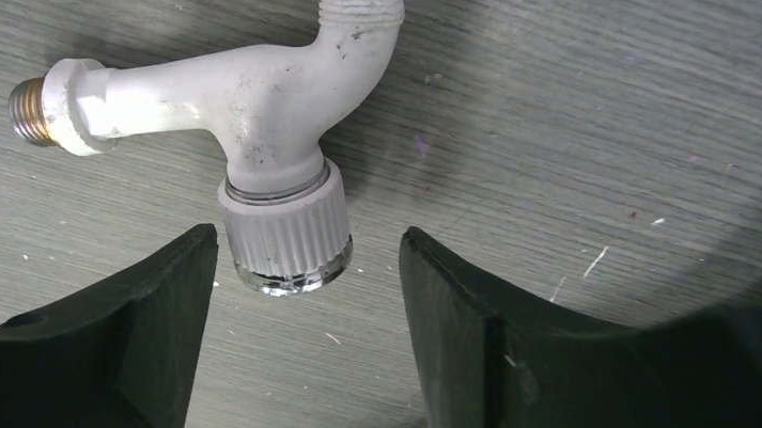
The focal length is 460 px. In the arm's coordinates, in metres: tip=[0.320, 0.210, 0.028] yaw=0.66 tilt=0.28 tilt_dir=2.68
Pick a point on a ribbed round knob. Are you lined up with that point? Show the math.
Ribbed round knob: pixel (290, 231)
Spot straight below the gripper: (304, 233)
Gap right in the image: about -0.001 m
Gap up in the image: about 0.018 m
Image right, in the arm's axes = (cos(yaw), sin(yaw)) = (cos(0.66), sin(0.66)) = (0.790, 0.613)
Image up, in the arm's axes = (-sin(yaw), cos(yaw)) = (-0.613, 0.790)
Move = gap right * image right + gap up * image up = -0.001 * (0.790, 0.613) + 0.018 * (-0.613, 0.790) = (-0.012, 0.014) m
Goal = tip + move = (0.320, 0.210) + (-0.012, 0.014) = (0.308, 0.224) m
Length of the move = sqrt((-0.012)^2 + 0.014^2) = 0.018 m
Lined up (within 0.02 m)? 0.018 < 0.02, so yes
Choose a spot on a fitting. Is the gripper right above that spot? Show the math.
Fitting: pixel (264, 94)
Spot straight below the gripper: (304, 233)
Gap right in the image: about -0.008 m
Gap up in the image: about 0.052 m
Image right, in the arm's axes = (cos(yaw), sin(yaw)) = (cos(0.66), sin(0.66)) = (0.790, 0.613)
Image up, in the arm's axes = (-sin(yaw), cos(yaw)) = (-0.613, 0.790)
Move = gap right * image right + gap up * image up = -0.008 * (0.790, 0.613) + 0.052 * (-0.613, 0.790) = (-0.038, 0.036) m
Goal = tip + move = (0.320, 0.210) + (-0.038, 0.036) = (0.282, 0.246) m
Length of the move = sqrt((-0.038)^2 + 0.036^2) = 0.052 m
Lined up (within 0.02 m)? 0.052 >= 0.02, so no
